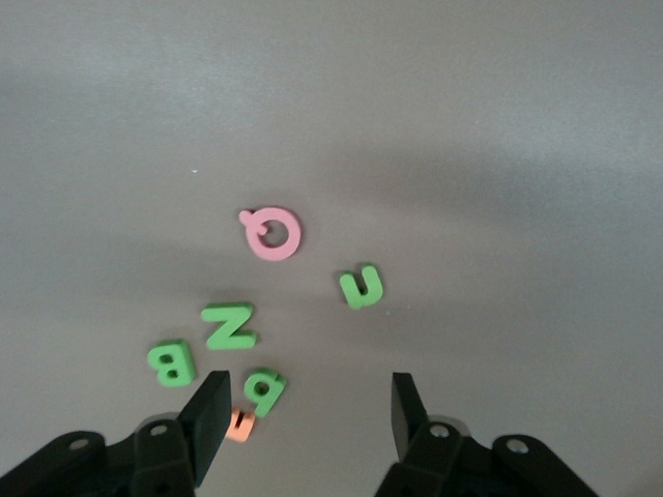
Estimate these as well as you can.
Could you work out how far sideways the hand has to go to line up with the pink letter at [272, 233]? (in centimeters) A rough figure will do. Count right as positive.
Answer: -3
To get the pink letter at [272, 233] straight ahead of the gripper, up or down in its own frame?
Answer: up
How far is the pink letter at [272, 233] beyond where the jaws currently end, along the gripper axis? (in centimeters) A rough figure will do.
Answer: 9
